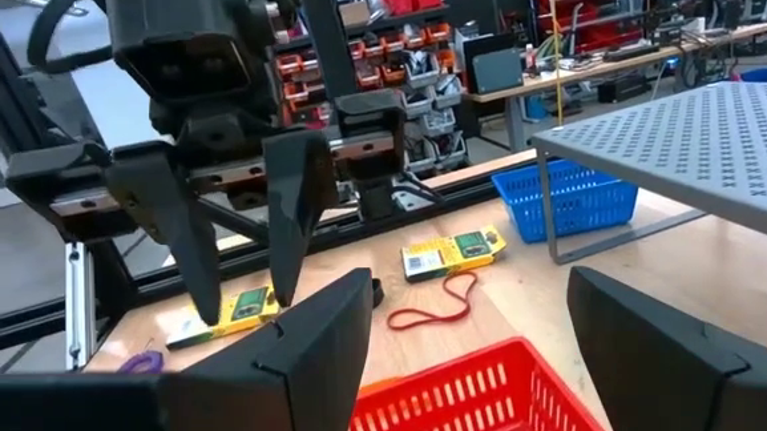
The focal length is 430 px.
What's the straight-line gap from fingertip to the red basket located at (492, 399)?

191 mm

